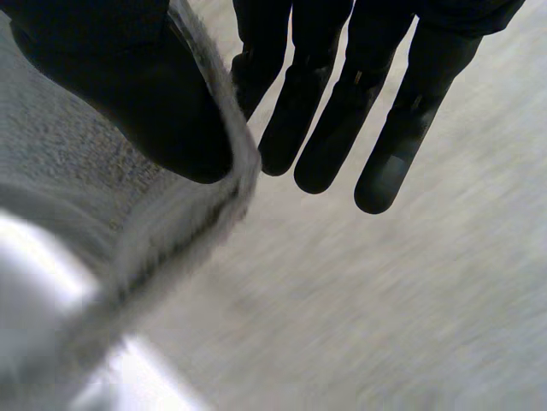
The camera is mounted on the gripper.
The actual distance between the surface at (462, 342) and the surface at (208, 29) is close to 64.9 centimetres.
From where the picture was taken, the surface at (208, 29) is about 55.2 centimetres away.
A straight line from the surface at (113, 226) to the surface at (74, 221) would be 6.4 centimetres long.
The straight-line distance between the surface at (445, 209) and the surface at (244, 342) is 38.3 centimetres.
The surface at (74, 221) appears at a camera distance of 54.3 centimetres.
The range from the camera to the surface at (244, 342) is 53.4 centimetres.
The surface at (113, 226) sits 54.2 centimetres from the camera.
